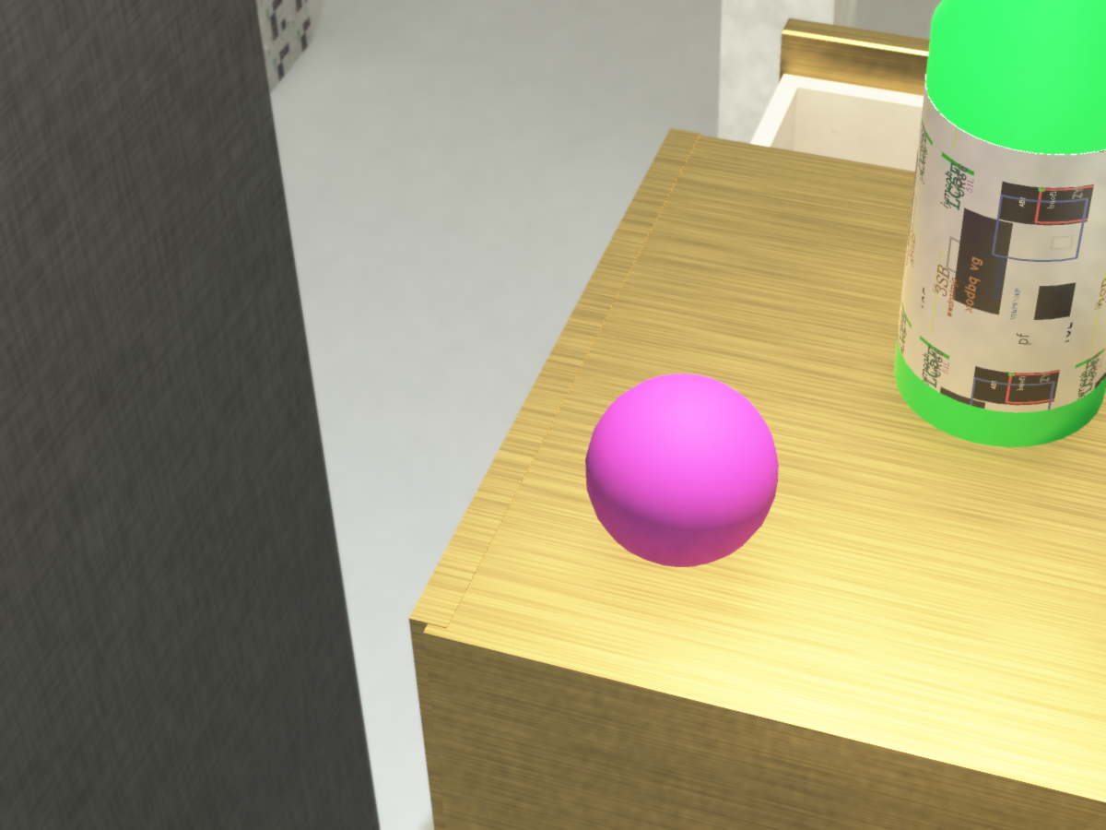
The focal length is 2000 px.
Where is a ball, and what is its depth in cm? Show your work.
Location: (681, 470)
Opposite edges: (613, 538), (750, 402)
Size in pixels = sqrt((750 - 613)^2 + (538 - 402)^2) = 193 px
True size ≈ 5.6 cm
Depth = focal length * true size / size in pixels = 2000 * 5.6 / 193 = 58.0 cm
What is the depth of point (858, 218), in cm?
72.3
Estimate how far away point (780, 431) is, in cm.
64.1
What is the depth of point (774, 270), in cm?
70.2
